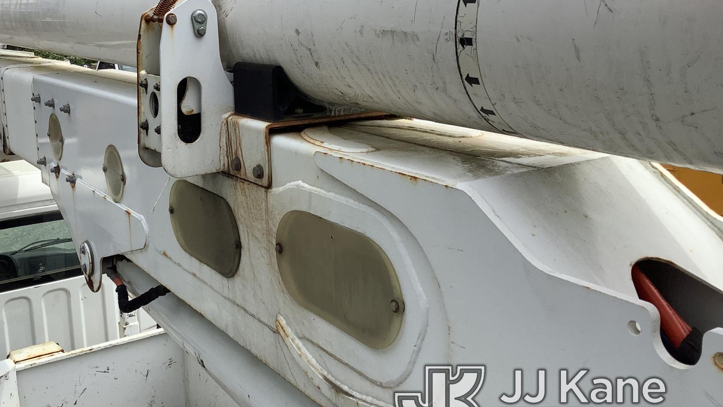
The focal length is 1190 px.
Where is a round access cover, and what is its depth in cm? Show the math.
Location: (114, 172)
Edge pixels: (109, 145), (117, 200)
Apparent span = √((117 - 109)² + (200 - 145)²) = 56 px
True span ≈ 19.0 cm
Distance from the camera = focal length · true span / apparent span = 1190 · 19.0 / 56 = 403.8 cm
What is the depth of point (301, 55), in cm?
315.2
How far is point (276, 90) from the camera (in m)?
3.25
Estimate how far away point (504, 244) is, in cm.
264.1
